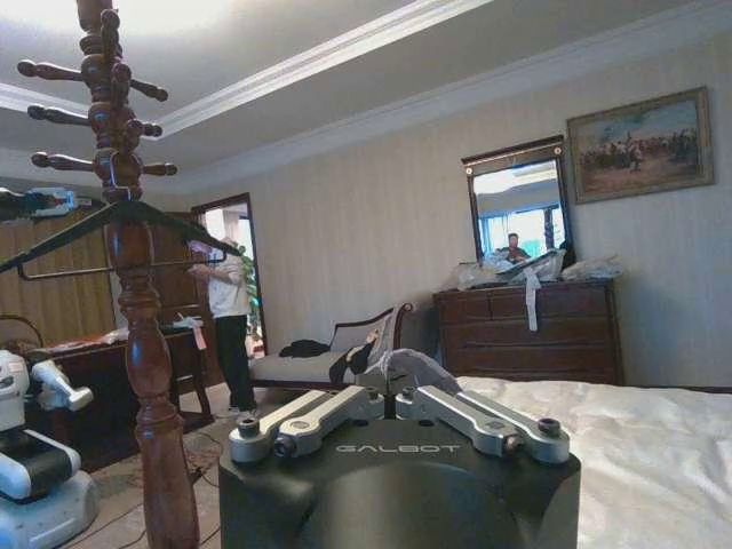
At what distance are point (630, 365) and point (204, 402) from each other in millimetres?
3251

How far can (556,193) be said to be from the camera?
323.6 cm

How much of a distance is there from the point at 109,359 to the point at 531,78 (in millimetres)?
3628

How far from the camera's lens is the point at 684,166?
9.387 feet

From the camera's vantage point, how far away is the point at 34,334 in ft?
14.32

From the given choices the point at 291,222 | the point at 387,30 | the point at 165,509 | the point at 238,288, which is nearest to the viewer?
the point at 165,509

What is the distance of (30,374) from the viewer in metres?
2.36

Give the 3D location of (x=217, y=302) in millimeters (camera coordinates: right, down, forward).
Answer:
(-1157, 200, 3629)

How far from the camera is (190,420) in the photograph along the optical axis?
3613mm

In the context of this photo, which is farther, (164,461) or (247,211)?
(247,211)

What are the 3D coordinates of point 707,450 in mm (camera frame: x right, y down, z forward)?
(748, 372, 957)

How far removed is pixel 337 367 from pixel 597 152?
243.5 centimetres

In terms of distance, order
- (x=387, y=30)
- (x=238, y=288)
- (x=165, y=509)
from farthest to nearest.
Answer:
1. (x=238, y=288)
2. (x=387, y=30)
3. (x=165, y=509)

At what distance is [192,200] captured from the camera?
17.369ft

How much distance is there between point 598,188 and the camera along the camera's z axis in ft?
10.24

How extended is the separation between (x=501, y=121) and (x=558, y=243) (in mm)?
1030

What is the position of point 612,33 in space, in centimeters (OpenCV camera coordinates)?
(170.4, -165.4, 299.9)

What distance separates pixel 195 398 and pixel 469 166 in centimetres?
326.8

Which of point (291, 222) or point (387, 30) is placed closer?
point (387, 30)

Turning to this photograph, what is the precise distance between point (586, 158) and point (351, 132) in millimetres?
2000

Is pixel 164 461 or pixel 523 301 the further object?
pixel 523 301

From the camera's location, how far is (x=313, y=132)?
4308mm

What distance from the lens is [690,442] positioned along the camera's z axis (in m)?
1.00
